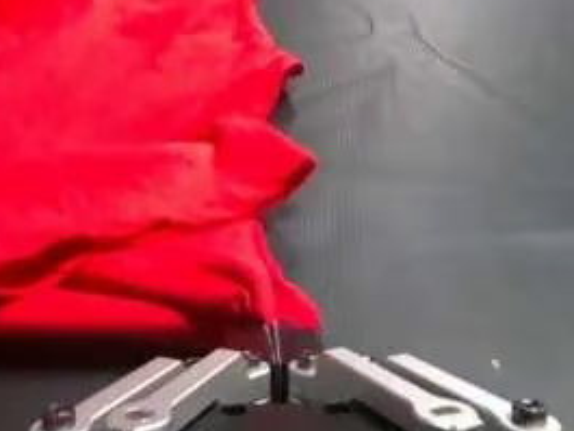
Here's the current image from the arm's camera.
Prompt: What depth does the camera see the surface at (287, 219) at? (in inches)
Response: 11.9 in

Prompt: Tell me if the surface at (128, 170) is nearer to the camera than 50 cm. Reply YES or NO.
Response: YES

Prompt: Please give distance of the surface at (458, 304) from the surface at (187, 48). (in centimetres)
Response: 20.9 cm

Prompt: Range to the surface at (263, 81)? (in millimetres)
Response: 355 mm

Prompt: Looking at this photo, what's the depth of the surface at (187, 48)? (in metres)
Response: 0.387 m

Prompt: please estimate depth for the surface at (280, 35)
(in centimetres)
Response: 44.3 cm

